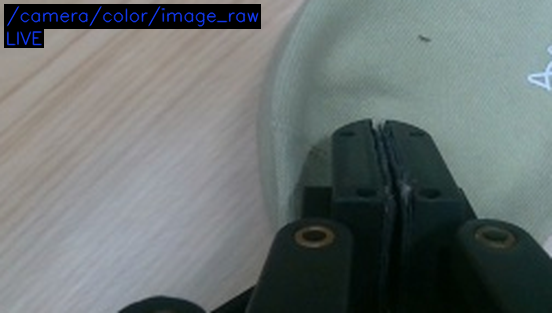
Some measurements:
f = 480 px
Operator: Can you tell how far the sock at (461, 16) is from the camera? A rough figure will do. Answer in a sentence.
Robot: In camera coordinates, the sock at (461, 16) has a depth of 10 cm.
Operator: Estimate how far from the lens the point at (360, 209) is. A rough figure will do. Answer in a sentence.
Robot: The estimated depth of the point at (360, 209) from the camera is 7 cm.
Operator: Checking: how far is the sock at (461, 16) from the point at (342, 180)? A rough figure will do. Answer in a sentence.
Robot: A string stretched from the sock at (461, 16) to the point at (342, 180) would measure 5 cm.
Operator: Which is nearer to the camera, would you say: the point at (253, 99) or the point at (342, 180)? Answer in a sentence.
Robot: Checking the point at (253, 99) against the point at (342, 180), the one with less depth is the point at (342, 180).
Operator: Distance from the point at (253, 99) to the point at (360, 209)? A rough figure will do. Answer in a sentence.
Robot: The distance separating the point at (360, 209) and the point at (253, 99) is roughly 6 cm.
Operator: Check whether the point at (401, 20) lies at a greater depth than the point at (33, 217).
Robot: No.
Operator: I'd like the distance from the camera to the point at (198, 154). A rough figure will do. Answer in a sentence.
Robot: Seen from the camera, the point at (198, 154) lies at a depth of 12 cm.
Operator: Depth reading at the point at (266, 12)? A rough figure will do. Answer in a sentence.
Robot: The distance from the camera to the point at (266, 12) is 13 cm.
